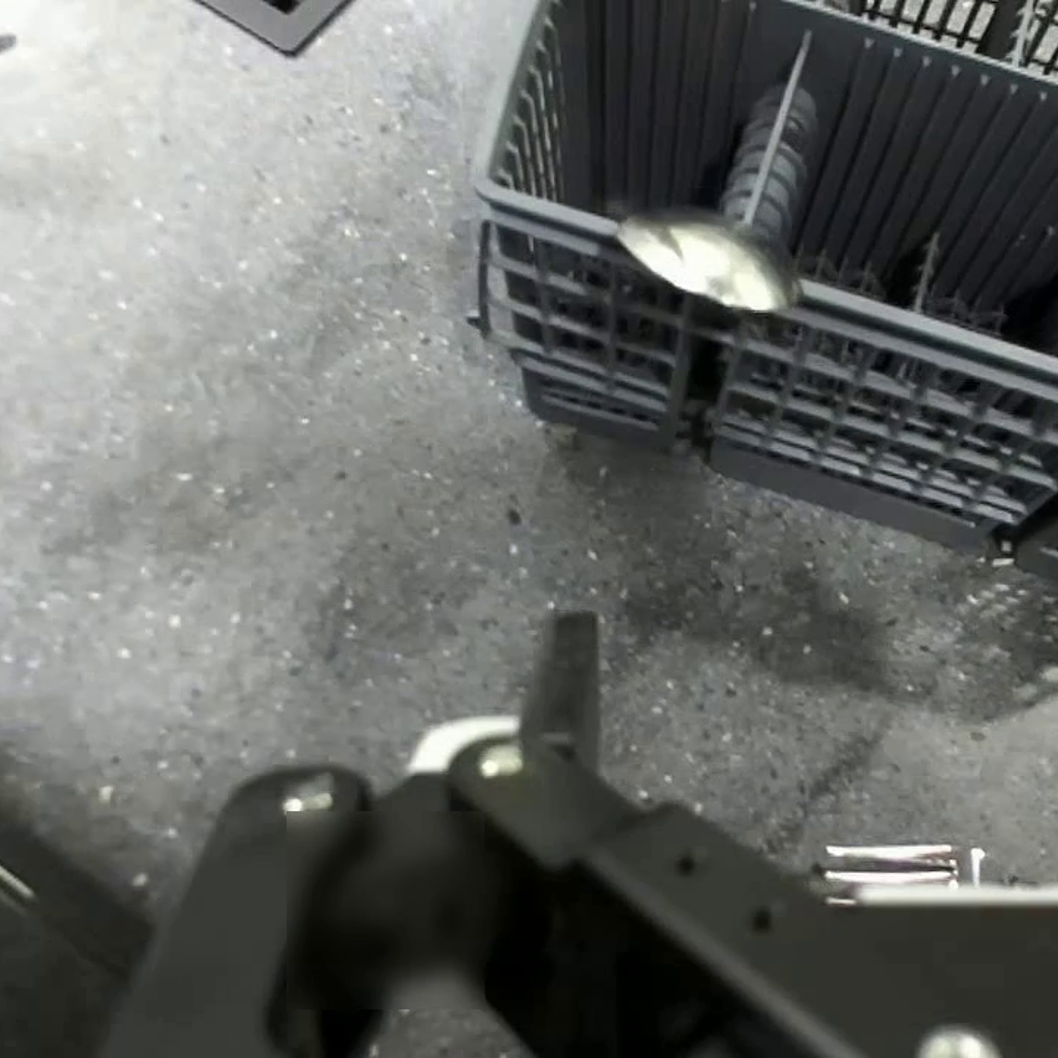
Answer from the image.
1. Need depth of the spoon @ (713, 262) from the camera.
20 cm.
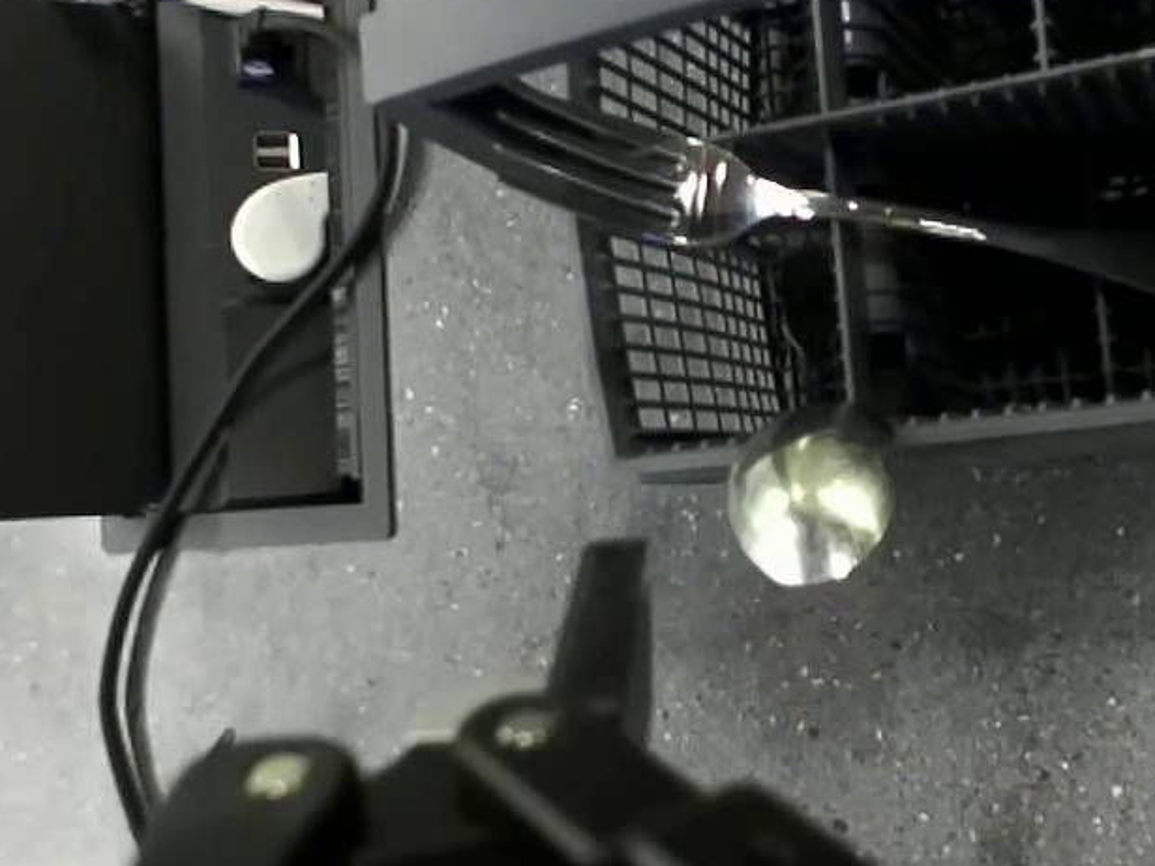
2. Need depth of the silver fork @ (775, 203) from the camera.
31 cm.
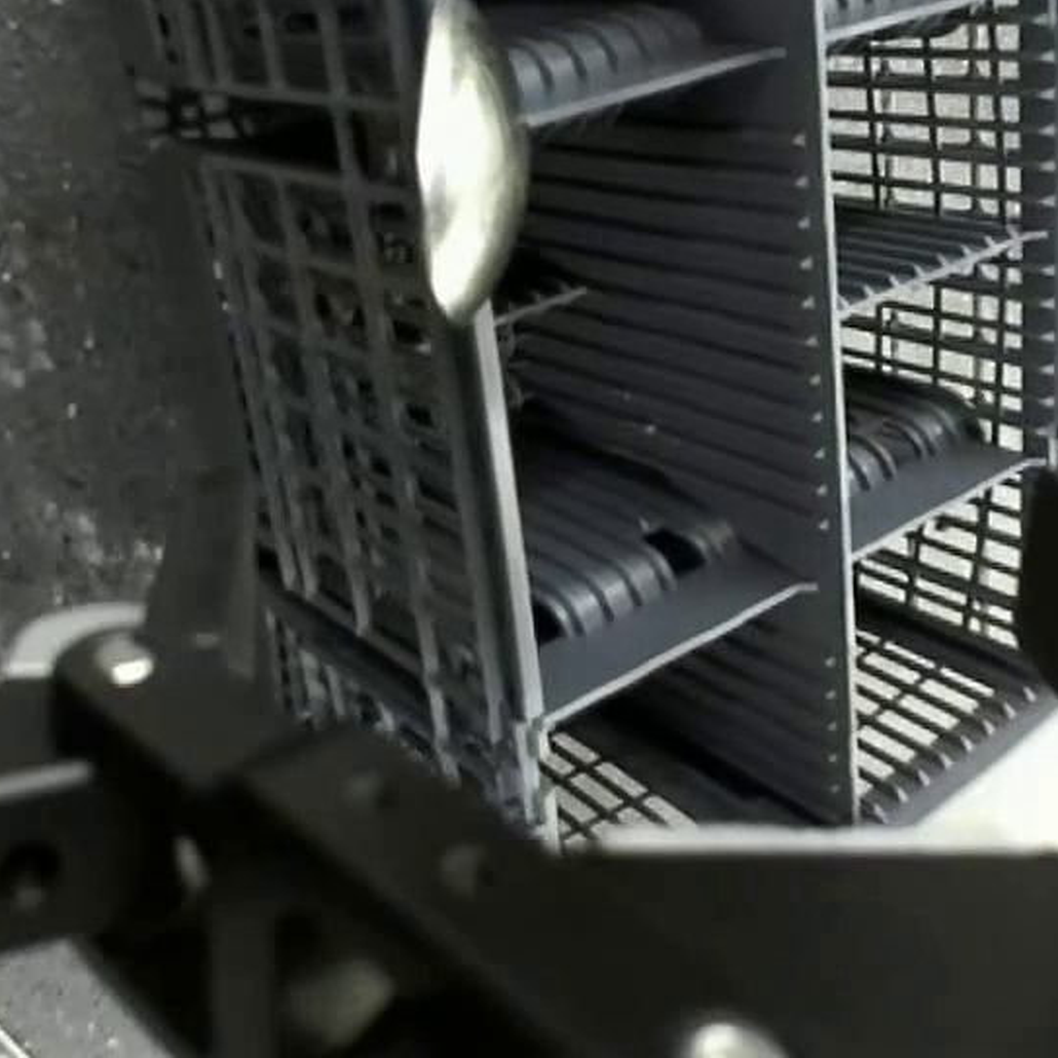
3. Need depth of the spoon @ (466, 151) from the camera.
17 cm.
